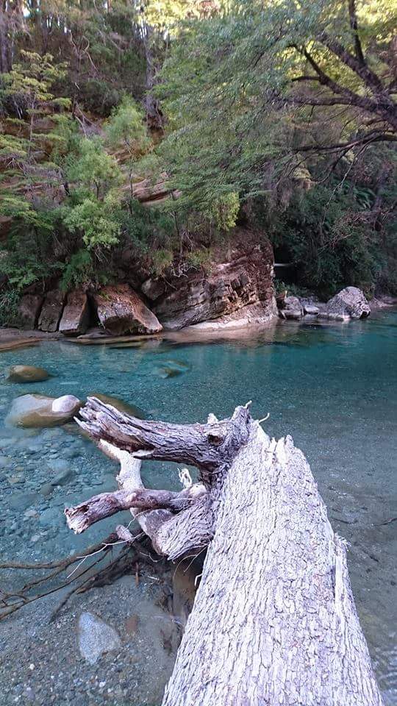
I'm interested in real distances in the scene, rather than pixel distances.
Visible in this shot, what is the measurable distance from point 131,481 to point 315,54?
7902 millimetres

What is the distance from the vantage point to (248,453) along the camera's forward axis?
106 inches

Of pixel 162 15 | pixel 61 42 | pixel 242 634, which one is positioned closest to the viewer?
pixel 242 634

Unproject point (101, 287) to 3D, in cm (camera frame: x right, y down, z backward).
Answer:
(-316, -213, -1166)

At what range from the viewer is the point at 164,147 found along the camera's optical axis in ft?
31.5

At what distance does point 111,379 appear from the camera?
707cm

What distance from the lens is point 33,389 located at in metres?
6.32

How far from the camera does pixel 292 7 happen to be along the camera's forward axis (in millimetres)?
5129

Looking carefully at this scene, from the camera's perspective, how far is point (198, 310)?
13.1m

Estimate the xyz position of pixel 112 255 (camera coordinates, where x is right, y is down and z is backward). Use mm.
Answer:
(-2857, -3222, -11797)

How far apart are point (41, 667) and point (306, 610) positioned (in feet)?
4.66

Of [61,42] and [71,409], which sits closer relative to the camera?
[71,409]

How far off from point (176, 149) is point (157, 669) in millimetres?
10731

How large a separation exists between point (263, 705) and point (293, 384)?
6081 millimetres

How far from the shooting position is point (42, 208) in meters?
11.0

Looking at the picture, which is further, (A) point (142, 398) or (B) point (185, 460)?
(A) point (142, 398)

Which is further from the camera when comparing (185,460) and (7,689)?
(185,460)

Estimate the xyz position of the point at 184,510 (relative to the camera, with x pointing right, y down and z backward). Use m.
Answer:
(-0.10, 1.17, -2.67)

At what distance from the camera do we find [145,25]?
14.9 m

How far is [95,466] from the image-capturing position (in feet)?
13.0

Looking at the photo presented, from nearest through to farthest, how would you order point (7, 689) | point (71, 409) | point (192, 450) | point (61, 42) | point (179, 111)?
point (7, 689) → point (192, 450) → point (71, 409) → point (179, 111) → point (61, 42)

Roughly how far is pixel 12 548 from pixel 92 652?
3.84 ft

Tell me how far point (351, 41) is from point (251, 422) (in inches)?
255
